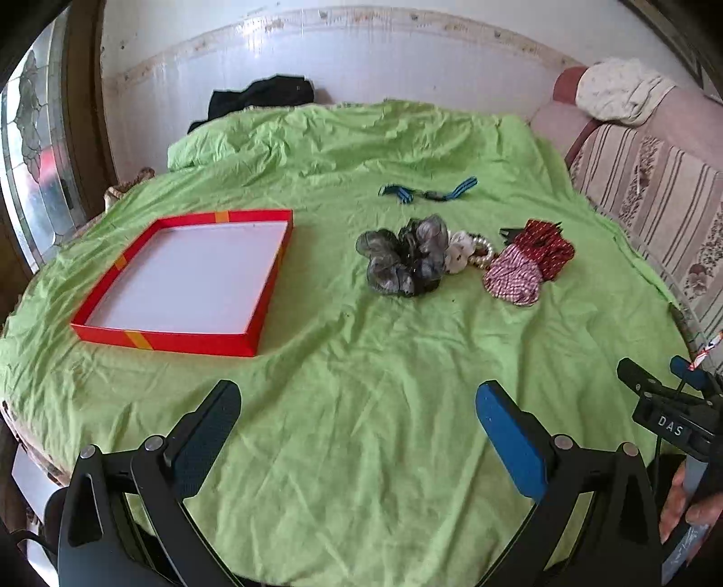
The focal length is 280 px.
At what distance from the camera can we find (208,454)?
0.228 feet

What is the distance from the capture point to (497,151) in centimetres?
53.8

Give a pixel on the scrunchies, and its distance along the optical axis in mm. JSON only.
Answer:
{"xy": [402, 262], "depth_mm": 288}

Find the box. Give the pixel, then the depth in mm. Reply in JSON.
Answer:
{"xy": [190, 276], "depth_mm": 298}

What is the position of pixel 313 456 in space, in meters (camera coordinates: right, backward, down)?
(-0.031, -0.161, 0.102)

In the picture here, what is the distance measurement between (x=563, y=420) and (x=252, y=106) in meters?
0.923

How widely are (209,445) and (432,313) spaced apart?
24.0 cm

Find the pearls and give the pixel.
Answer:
(479, 253)

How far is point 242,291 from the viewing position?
28.3 centimetres

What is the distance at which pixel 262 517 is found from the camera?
128 millimetres

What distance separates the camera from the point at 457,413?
0.606 ft

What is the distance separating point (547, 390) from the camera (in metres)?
0.191

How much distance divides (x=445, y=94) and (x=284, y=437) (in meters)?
1.032

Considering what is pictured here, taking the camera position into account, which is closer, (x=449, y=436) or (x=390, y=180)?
(x=449, y=436)

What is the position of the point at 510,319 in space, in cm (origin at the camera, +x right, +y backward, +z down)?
(16.0, -26.4, 1.9)

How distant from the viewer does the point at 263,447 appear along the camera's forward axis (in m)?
0.162

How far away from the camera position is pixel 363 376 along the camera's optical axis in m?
0.210

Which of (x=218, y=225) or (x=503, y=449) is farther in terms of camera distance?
(x=218, y=225)

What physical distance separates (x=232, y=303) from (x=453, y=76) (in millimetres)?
976
